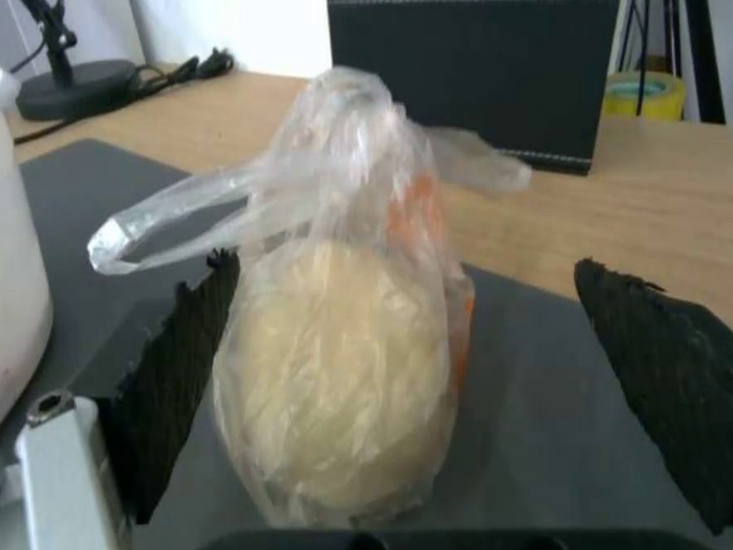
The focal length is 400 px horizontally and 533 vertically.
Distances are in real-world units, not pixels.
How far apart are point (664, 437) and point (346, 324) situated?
80 millimetres

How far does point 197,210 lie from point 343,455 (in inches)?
9.02

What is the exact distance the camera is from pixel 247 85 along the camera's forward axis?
53.1 centimetres

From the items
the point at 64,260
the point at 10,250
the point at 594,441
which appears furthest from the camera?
the point at 64,260

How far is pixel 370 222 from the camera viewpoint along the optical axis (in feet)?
0.41

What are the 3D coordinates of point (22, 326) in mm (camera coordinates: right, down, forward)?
(-147, 16, 173)

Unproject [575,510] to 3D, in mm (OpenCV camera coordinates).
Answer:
(67, 57, 128)

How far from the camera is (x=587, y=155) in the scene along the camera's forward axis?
0.27m

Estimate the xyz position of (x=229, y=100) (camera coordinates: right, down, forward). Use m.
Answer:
(-0.167, -0.160, 0.487)

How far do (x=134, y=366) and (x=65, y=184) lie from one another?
0.36 m

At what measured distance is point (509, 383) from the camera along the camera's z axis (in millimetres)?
164

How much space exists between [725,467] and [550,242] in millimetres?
163

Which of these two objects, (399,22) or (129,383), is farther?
(399,22)

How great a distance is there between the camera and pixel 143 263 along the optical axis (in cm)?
24.0

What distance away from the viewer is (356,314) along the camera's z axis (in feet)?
0.39

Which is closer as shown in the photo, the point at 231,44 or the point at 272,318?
the point at 272,318

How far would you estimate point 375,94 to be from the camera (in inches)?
5.21

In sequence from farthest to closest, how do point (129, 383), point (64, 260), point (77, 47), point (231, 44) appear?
1. point (77, 47)
2. point (231, 44)
3. point (64, 260)
4. point (129, 383)

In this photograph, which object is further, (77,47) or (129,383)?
(77,47)

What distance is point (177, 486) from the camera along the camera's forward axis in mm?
148

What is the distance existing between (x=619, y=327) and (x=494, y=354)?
0.07 m

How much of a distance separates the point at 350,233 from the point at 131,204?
0.849 ft

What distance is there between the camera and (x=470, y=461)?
0.14 metres
